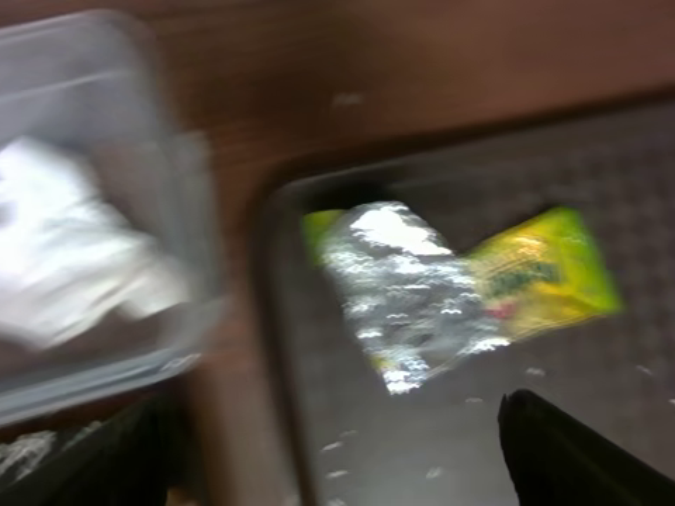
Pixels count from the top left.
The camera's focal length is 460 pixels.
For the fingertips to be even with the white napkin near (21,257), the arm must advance 140 millimetres.
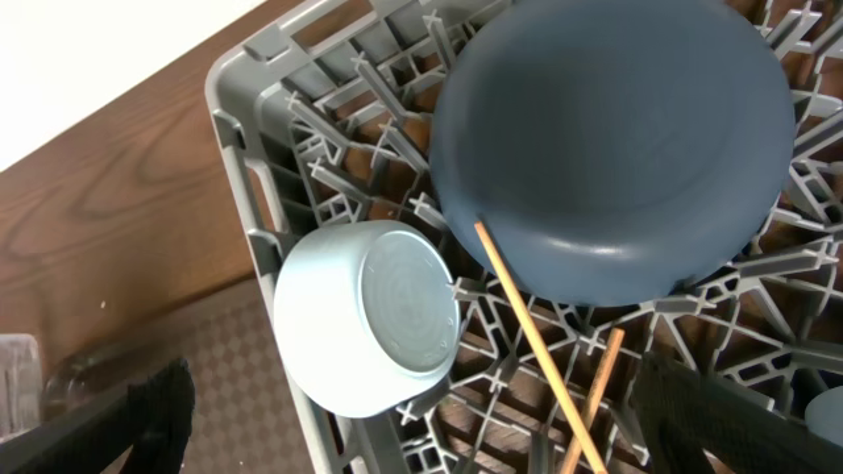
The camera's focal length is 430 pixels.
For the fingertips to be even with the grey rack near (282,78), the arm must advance 283 millimetres.
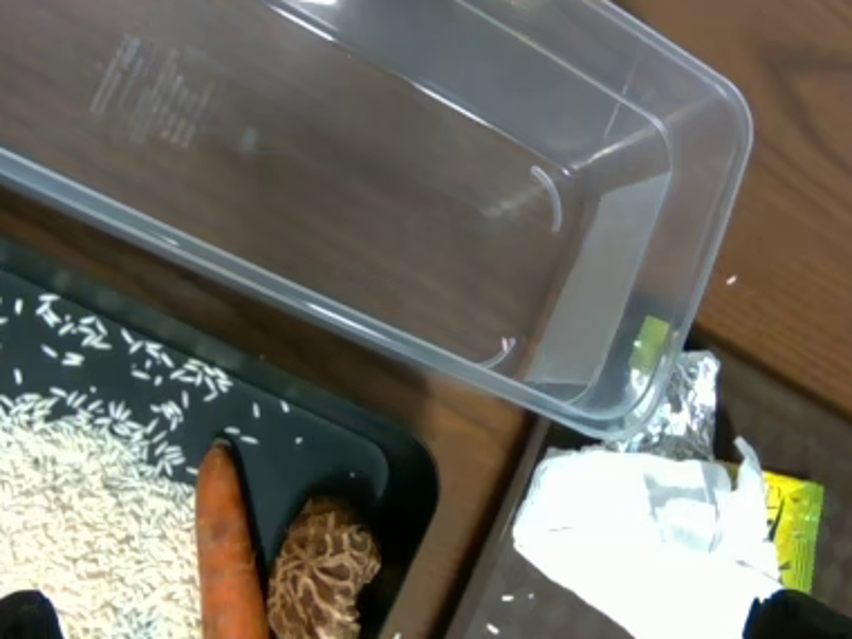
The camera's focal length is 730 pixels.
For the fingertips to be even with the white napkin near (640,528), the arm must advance 177 millimetres.
